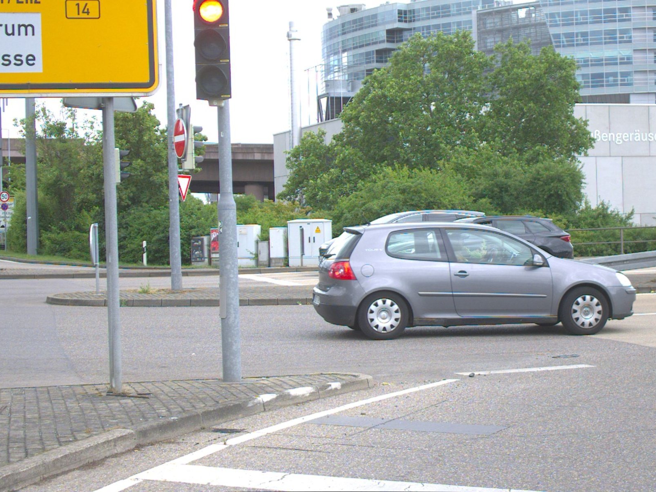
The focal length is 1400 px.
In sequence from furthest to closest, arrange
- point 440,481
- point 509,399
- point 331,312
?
1. point 331,312
2. point 509,399
3. point 440,481

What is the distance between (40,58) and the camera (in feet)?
36.0

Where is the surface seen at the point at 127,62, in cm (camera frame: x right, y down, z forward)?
(-159, -145, 1116)

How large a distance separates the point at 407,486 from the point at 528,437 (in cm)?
202

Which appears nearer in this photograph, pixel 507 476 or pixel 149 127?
pixel 507 476

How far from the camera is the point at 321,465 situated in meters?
8.47

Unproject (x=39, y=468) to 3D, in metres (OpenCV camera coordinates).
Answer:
(-1.60, 1.22, 7.78)

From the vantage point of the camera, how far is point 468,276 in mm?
17387

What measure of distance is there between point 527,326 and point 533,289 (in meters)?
0.47

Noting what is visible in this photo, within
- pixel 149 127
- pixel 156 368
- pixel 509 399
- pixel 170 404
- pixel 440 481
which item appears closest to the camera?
pixel 440 481

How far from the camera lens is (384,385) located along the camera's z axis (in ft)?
42.5

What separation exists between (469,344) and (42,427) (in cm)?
848

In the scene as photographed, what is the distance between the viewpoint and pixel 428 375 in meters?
13.9

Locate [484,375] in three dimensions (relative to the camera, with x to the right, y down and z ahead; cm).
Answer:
(154, 126, 1379)

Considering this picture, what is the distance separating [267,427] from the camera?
33.1 feet

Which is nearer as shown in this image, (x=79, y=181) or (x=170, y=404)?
(x=170, y=404)

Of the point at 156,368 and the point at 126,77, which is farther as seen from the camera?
the point at 156,368

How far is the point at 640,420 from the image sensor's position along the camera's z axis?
10571mm

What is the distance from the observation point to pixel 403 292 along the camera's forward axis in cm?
1726

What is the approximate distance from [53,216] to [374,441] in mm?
59442

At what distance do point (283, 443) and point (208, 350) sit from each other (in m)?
7.33

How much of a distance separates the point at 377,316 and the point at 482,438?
7.58 metres

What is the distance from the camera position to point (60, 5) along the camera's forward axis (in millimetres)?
11004
